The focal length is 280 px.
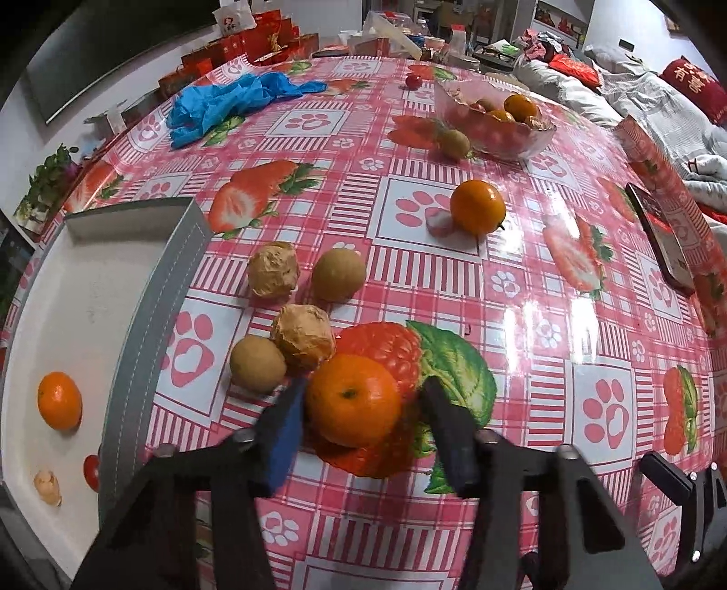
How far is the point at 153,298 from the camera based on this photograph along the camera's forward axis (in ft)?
0.378

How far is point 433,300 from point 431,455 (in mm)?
79

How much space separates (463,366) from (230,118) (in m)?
0.360

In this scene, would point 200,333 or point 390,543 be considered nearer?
point 390,543

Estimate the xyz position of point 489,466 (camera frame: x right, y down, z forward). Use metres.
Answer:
(0.032, 0.041, 0.061)

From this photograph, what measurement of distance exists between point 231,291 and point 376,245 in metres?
0.089

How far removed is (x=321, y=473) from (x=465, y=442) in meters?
0.069

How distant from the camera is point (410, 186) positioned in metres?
0.187

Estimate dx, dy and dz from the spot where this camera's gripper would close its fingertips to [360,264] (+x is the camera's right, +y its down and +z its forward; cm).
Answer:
(-0.3, -5.7, 0.4)

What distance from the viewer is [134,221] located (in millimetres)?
151

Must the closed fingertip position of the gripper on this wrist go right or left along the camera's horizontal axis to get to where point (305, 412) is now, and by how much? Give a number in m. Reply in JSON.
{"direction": "left", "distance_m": 0.025}

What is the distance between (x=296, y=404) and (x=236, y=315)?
0.232ft

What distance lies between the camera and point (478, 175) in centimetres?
19.8

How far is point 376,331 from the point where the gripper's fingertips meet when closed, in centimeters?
2.6

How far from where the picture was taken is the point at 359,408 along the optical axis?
0.095m

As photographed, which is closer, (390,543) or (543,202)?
(390,543)

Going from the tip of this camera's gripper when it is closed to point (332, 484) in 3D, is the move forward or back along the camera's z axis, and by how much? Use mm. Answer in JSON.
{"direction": "back", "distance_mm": 25}

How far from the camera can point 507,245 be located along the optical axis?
0.165m

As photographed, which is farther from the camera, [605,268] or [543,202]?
[543,202]

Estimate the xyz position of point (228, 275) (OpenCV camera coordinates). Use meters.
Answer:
(-0.083, -0.021, 0.153)

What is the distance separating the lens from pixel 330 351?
0.118m

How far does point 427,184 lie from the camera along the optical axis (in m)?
0.189

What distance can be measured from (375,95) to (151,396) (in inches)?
14.61

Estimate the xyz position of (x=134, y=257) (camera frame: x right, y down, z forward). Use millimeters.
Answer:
(-174, -41, 155)

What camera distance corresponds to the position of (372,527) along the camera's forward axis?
9.7cm

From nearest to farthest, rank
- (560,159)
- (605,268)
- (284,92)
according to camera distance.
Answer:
(605,268)
(560,159)
(284,92)

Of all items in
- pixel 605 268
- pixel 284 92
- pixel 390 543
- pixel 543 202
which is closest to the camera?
pixel 390 543
